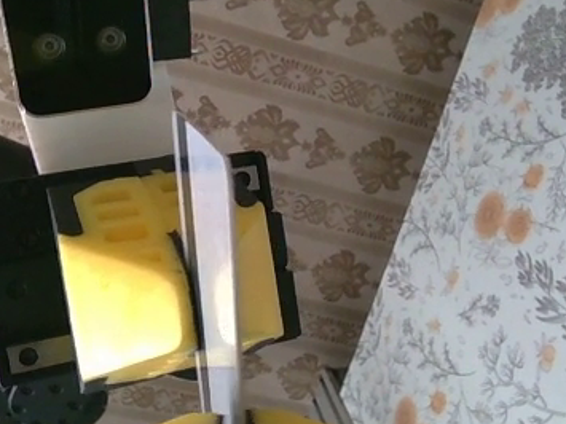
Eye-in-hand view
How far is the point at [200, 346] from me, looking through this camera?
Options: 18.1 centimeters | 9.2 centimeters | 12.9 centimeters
12.9 centimeters
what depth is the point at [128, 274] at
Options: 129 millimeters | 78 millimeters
129 millimeters
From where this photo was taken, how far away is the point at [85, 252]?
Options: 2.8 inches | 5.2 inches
5.2 inches
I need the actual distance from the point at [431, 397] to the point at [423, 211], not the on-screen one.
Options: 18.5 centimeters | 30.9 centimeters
18.5 centimeters
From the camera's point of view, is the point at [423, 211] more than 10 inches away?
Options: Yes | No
Yes
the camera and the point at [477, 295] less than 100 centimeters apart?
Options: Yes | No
Yes
